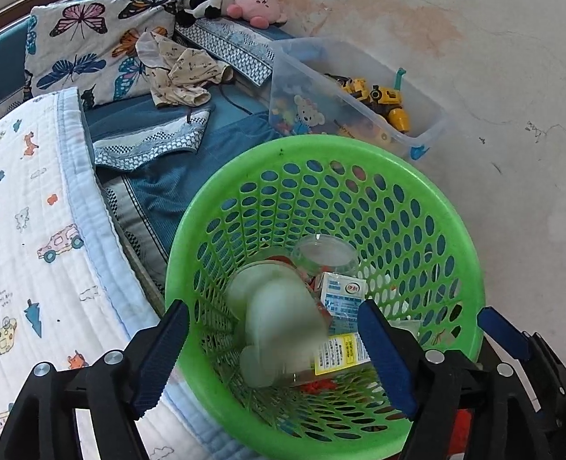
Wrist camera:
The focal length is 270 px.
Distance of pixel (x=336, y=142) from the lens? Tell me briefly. Pixel (x=336, y=142) appears at a camera distance of 24.0 centimeters.
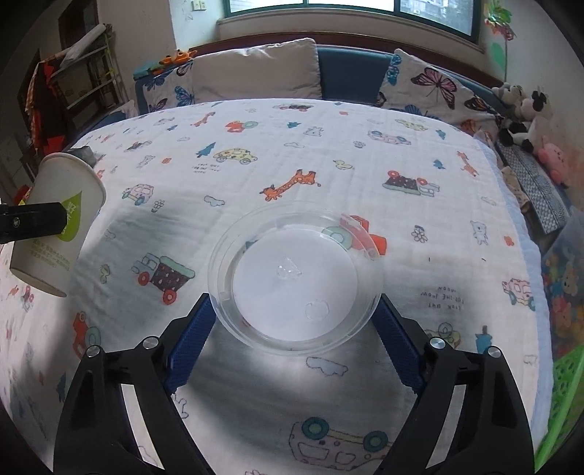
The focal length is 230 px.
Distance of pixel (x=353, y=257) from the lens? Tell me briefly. Pixel (x=353, y=257) appears at a camera distance of 13.8 centimeters.
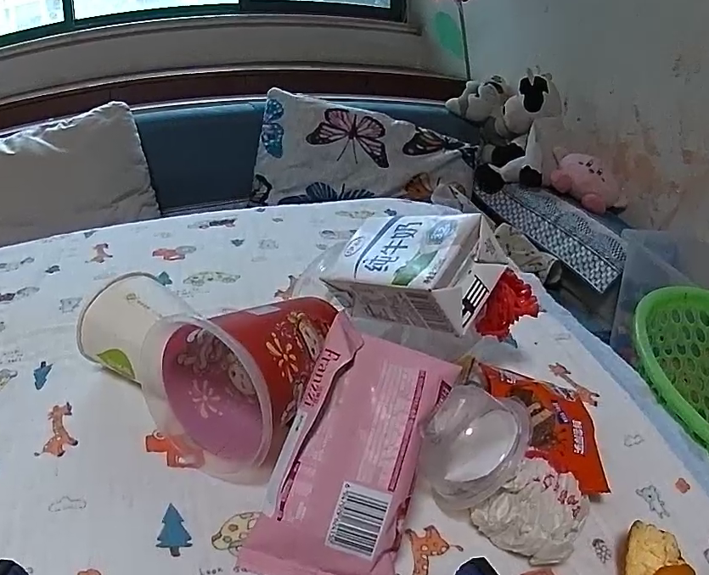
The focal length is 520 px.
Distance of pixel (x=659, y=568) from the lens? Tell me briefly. Pixel (x=659, y=568) appears at a camera distance of 20.8 centimeters.
